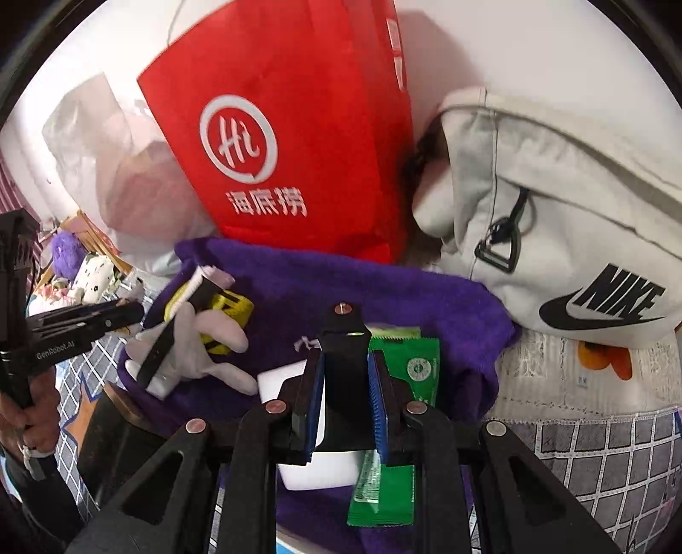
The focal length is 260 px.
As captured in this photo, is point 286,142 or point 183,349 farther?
point 183,349

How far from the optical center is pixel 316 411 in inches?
3.18

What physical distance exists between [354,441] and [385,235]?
16.0 cm

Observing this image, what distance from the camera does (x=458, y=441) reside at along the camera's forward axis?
0.209 ft

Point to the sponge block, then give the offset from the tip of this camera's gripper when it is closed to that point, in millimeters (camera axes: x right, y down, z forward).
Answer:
[318, 469], offset (-17, 63, -8)

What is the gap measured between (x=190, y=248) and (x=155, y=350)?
0.142m

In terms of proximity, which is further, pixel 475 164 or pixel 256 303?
pixel 256 303

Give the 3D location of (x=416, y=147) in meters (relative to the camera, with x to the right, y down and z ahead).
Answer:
(0.066, -0.134, 0.214)

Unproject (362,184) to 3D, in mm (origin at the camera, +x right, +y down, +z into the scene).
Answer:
(12, -76, 177)

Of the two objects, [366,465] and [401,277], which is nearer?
[366,465]

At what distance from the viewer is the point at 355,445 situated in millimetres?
103

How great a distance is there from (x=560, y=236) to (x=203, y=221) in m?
0.381

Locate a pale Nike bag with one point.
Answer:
(576, 222)

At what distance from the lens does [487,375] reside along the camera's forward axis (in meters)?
0.146

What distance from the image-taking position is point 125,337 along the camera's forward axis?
167 millimetres

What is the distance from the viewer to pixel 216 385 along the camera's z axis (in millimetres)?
210

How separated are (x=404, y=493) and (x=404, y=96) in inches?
11.32

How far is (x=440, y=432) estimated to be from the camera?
2.50 inches

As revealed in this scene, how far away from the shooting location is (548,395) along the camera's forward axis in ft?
0.497
